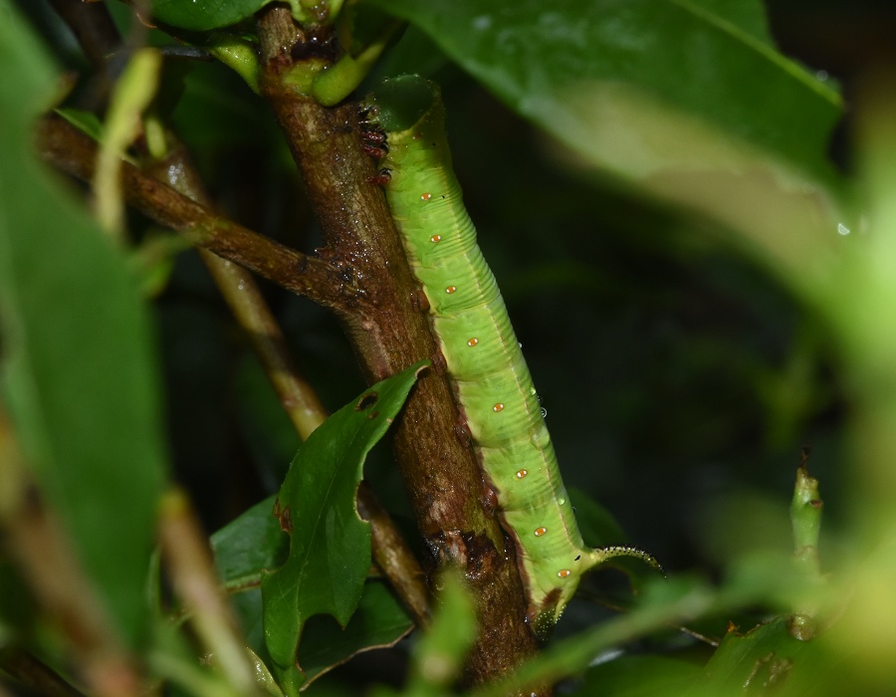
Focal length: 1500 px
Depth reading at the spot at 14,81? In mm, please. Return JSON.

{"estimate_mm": 90}

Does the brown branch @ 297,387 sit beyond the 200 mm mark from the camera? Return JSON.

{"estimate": false}

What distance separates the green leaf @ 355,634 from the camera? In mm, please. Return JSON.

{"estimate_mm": 149}

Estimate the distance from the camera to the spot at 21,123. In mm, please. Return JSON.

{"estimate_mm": 90}

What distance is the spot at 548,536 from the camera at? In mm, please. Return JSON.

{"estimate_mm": 158}

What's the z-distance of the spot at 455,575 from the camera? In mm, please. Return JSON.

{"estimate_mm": 129}

